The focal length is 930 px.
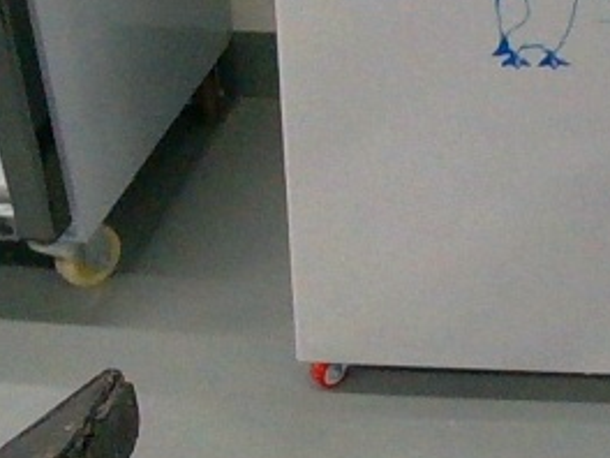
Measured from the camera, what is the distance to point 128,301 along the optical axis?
3.111ft

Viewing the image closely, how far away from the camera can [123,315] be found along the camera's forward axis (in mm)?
930

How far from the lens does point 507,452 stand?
760 millimetres

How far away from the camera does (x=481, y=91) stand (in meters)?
0.63

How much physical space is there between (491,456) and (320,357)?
0.547 ft

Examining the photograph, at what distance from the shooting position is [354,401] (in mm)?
817

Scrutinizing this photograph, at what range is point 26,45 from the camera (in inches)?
29.38

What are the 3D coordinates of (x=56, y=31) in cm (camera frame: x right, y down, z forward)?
(-19.8, -15.9, 76.9)

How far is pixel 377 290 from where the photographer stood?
746 mm

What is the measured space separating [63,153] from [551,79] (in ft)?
1.35

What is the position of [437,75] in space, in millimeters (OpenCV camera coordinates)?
(92, -106, 630)

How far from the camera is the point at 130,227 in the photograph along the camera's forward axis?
1045 millimetres
